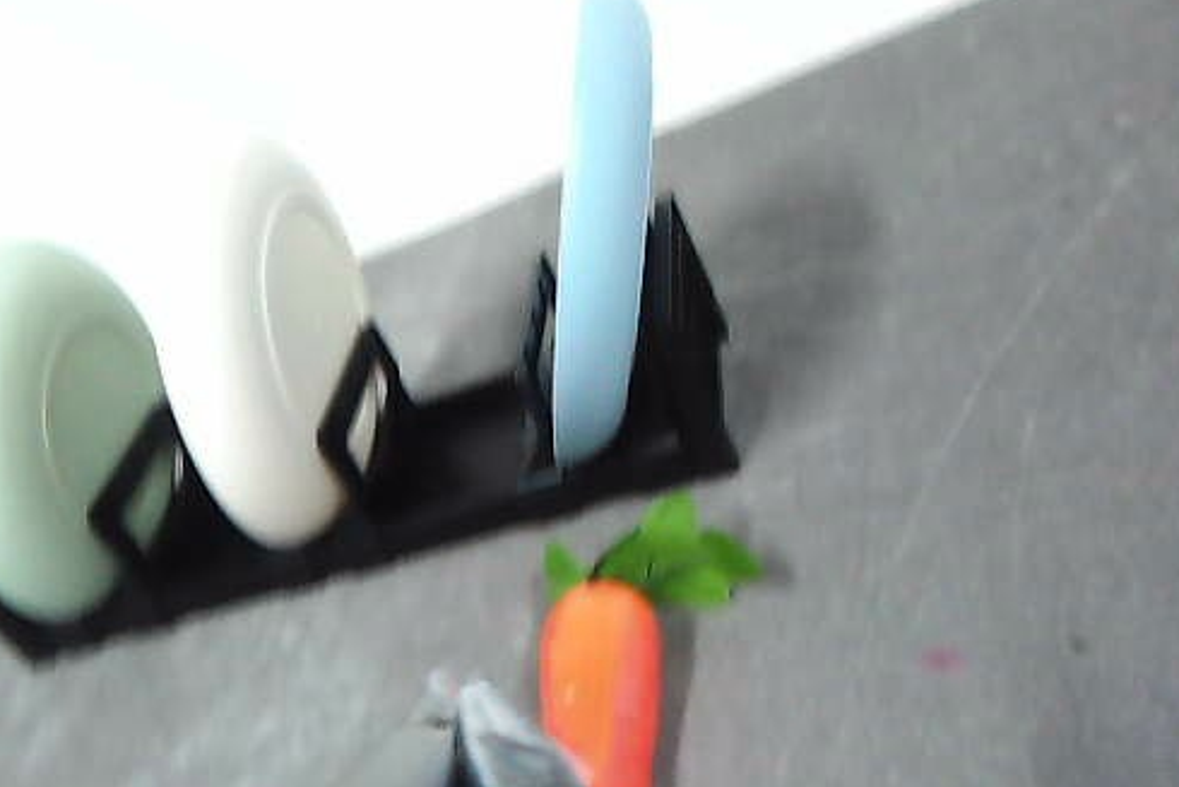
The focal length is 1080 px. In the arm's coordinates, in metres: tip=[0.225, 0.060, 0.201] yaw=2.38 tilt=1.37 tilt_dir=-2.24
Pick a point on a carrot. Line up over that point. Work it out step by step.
Carrot: pixel (602, 694)
Where the gripper would land: below the image
Error right in the image: about -0.018 m
Error up in the image: about 0.157 m
Image right, in the arm's axes = (cos(yaw), sin(yaw)) = (cos(2.38), sin(2.38)) = (-0.724, 0.690)
Image up, in the arm's axes = (-sin(yaw), cos(yaw)) = (-0.690, -0.724)
Move = error right * image right + error up * image up = -0.018 * (-0.724, 0.690) + 0.157 * (-0.690, -0.724) = (-0.095, -0.126) m
New position = tip + move = (0.225, 0.060) + (-0.095, -0.126) = (0.130, -0.066) m
Distance to move = sqrt((-0.095)^2 + (-0.126)^2) = 0.158 m
Already lined up (within 0.02 m)? 0.158 >= 0.02, so no
